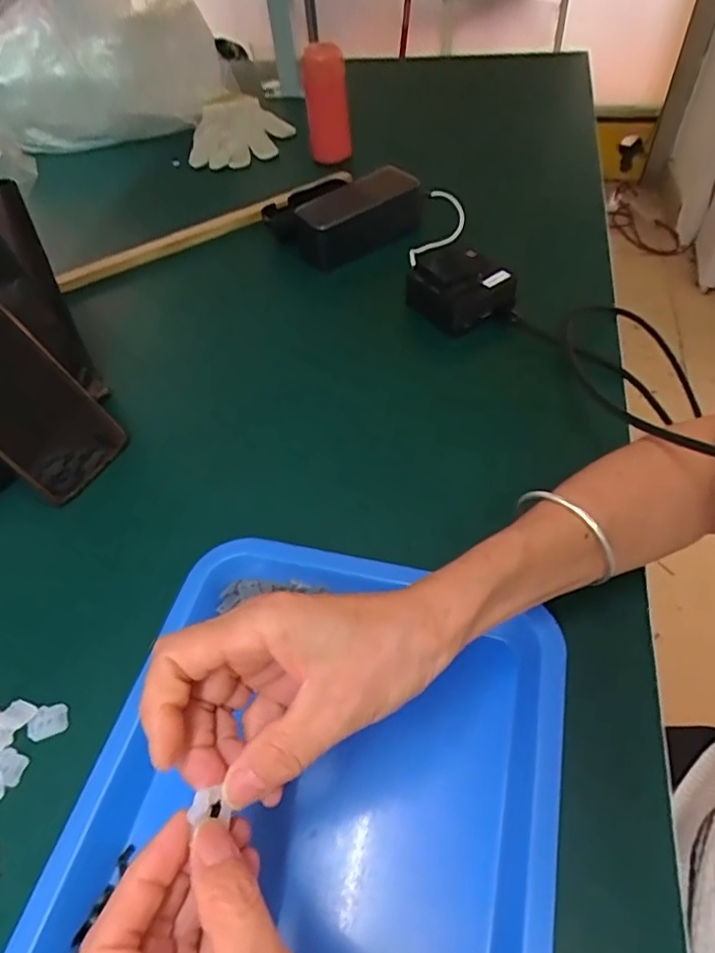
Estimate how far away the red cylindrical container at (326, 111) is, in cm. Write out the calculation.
Edges: (319, 42), (333, 165)
Physical size ≈ 15.4 cm
Size in the image = √((333 − 319)² + (165 − 42)²) = 124 px
Focal length ≈ 570 px
Distance = focal length × physical size ÷ size in the image = 570 × 15.4 ÷ 124 = 70.8 cm
